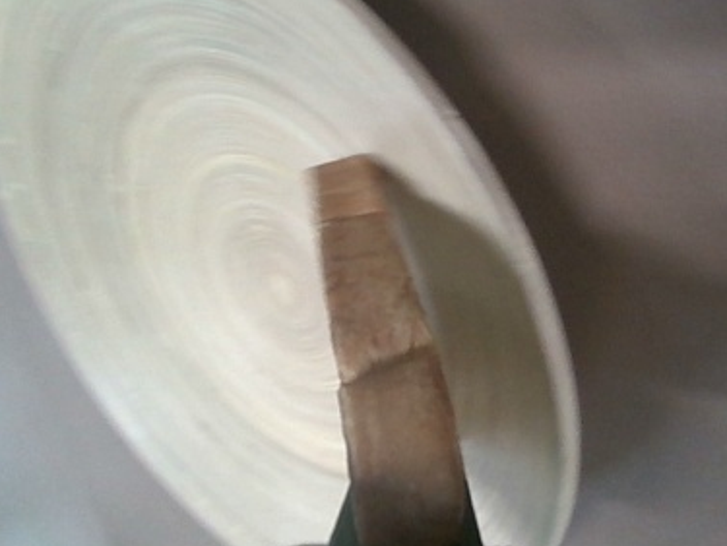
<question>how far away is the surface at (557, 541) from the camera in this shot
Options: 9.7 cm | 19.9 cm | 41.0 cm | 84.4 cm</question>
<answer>19.9 cm</answer>
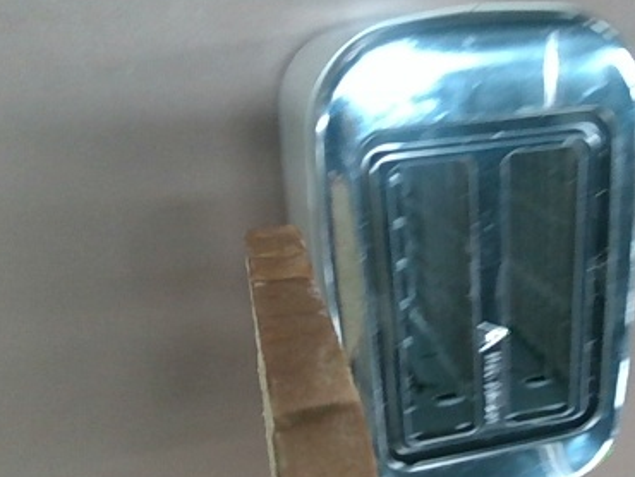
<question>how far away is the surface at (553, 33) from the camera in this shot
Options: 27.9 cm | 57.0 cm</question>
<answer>27.9 cm</answer>
